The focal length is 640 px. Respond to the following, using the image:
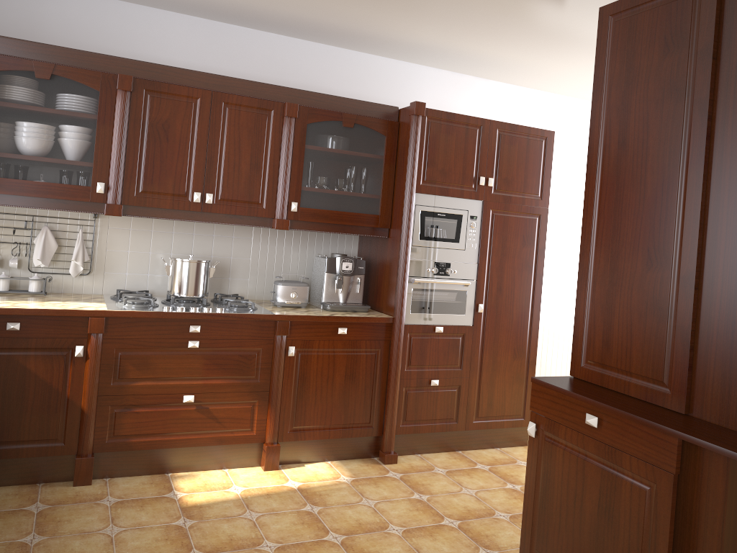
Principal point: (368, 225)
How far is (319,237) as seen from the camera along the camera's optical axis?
405 cm

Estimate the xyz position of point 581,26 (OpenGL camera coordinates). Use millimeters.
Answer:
(1114, 1040, -3321)

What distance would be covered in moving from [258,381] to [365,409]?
65 cm

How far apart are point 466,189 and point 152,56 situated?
6.48 ft

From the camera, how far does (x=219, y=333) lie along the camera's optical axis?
3.22 meters

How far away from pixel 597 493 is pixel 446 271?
1872 millimetres

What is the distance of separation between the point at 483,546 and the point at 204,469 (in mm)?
1434

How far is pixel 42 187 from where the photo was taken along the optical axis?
2.98 m

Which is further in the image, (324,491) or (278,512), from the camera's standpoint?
(324,491)

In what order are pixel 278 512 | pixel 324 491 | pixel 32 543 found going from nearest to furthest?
pixel 32 543 < pixel 278 512 < pixel 324 491

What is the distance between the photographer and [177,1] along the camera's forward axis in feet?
11.4

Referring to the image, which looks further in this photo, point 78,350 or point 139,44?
point 139,44

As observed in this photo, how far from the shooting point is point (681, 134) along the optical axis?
2.04 metres

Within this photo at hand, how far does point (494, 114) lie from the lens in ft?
15.0

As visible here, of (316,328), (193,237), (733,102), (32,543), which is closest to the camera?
(733,102)

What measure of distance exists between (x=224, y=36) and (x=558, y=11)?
6.22 ft

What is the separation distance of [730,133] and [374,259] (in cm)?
232

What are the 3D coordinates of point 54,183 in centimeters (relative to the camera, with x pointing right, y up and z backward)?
(-148, 20, -300)

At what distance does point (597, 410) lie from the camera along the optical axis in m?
2.04

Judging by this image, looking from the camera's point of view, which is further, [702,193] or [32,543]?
[32,543]

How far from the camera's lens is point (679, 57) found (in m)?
2.07

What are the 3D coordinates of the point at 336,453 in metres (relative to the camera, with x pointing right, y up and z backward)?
(-0.18, -1.27, -3.53)

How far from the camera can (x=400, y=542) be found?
2.65 m
